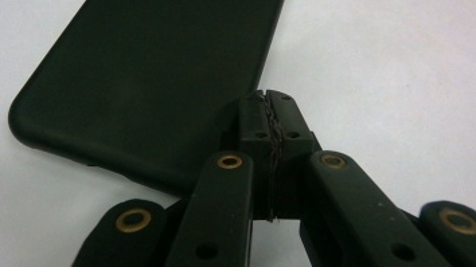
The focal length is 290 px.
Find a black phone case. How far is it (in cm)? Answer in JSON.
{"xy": [124, 105], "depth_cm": 10.2}
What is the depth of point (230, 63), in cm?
11.3
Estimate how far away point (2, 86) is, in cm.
11.0
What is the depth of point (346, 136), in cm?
11.5
